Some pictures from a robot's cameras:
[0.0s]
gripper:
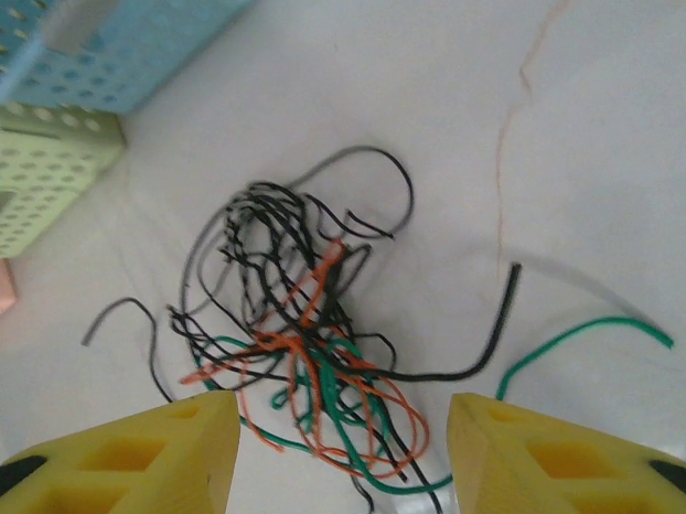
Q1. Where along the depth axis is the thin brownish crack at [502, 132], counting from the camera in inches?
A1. 7.1 in.

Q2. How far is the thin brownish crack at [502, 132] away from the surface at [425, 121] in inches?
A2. 1.4 in.

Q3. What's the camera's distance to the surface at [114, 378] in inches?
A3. 13.2 in.

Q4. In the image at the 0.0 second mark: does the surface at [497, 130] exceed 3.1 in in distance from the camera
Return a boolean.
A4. True

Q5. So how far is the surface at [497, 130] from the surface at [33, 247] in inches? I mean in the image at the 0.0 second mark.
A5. 15.7 in.

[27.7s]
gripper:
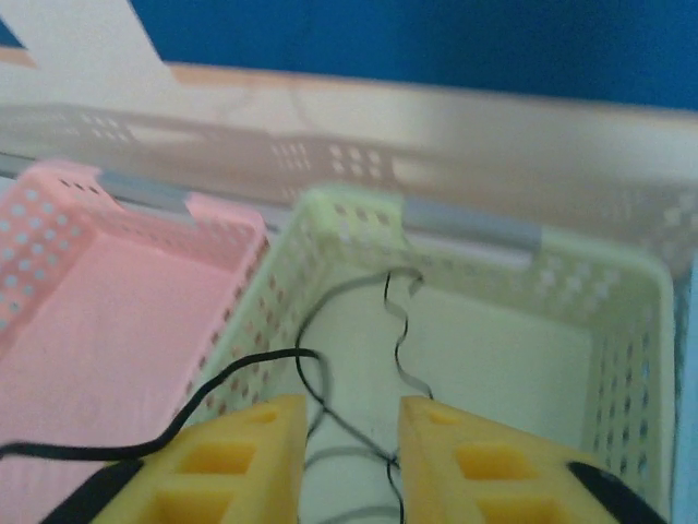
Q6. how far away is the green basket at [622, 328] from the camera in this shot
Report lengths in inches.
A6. 9.4 in.

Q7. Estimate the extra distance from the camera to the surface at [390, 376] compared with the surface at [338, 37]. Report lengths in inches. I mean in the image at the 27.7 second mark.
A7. 2.0 in.

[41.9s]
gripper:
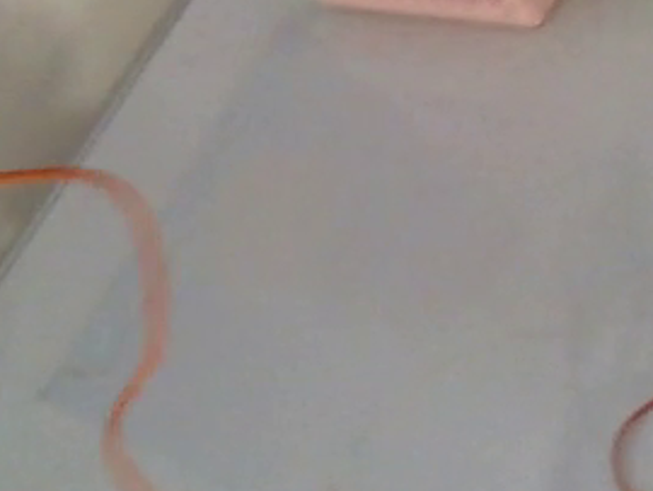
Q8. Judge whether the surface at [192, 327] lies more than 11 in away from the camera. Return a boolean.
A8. True

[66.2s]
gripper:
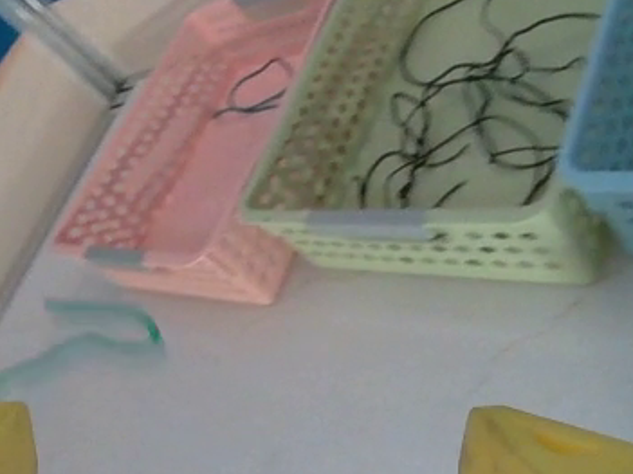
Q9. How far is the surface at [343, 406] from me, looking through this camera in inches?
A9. 17.2 in.

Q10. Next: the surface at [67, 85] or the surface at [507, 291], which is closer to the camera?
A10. The surface at [507, 291].

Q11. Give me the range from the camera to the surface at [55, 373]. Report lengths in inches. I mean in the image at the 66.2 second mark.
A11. 24.7 in.

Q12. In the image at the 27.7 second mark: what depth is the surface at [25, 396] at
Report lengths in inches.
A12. 12.2 in.

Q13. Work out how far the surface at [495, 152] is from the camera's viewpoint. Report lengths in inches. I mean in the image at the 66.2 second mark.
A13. 18.6 in.

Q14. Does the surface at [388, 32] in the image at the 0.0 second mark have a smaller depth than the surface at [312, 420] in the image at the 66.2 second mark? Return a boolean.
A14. True

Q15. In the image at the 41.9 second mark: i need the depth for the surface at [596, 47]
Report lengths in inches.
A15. 15.4 in.

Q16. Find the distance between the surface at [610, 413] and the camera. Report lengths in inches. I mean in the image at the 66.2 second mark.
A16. 13.8 in.

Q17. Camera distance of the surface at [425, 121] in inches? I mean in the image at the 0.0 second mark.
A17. 7.7 in.

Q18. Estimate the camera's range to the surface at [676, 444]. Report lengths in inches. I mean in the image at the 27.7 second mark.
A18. 7.0 in.

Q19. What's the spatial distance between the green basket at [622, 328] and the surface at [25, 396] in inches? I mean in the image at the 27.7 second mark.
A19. 15.8 in.

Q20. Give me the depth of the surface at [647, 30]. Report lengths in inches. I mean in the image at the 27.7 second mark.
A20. 7.2 in.

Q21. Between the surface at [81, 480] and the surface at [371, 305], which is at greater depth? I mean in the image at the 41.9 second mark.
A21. The surface at [81, 480].

